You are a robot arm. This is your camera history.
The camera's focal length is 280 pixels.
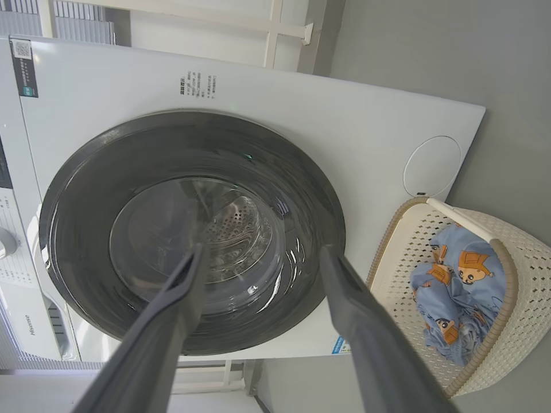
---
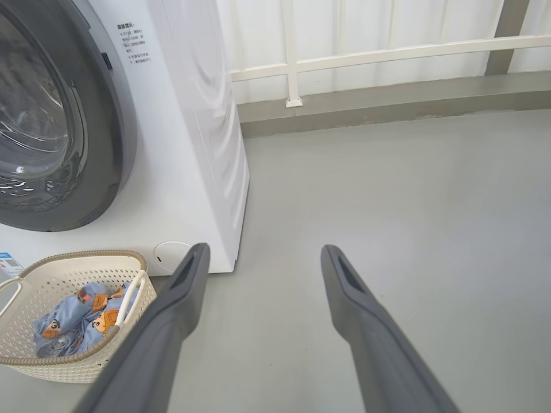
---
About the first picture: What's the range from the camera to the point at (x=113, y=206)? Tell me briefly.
The point at (x=113, y=206) sits about 0.398 m away.
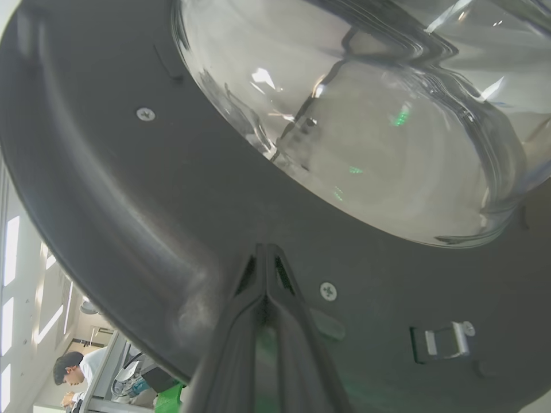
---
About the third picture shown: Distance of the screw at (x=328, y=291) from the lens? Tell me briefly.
Somewhere near 0.126 m.
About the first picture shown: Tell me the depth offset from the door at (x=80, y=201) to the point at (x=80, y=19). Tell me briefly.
0.759 m, approximately.
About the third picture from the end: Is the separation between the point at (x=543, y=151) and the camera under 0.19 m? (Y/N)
N
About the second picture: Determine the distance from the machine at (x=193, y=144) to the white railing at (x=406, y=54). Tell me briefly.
1.092 m or so.
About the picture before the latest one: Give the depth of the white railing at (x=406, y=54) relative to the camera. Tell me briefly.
Somewhere near 1.181 m.
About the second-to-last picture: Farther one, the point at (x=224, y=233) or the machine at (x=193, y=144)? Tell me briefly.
Farther: the point at (x=224, y=233)
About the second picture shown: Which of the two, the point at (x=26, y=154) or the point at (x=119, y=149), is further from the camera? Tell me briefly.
My answer is the point at (x=26, y=154).
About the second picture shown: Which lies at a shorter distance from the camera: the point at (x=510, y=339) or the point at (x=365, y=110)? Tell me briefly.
The point at (x=510, y=339), I think.
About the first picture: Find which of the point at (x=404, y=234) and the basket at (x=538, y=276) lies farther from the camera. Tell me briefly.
The point at (x=404, y=234) lies farther out.
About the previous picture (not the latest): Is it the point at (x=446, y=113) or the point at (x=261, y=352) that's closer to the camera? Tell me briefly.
I'd say the point at (x=261, y=352).
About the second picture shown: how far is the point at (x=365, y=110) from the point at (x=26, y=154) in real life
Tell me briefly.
Roughly 1.126 m.
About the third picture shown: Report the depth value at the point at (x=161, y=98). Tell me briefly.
Looks like 0.143 m.
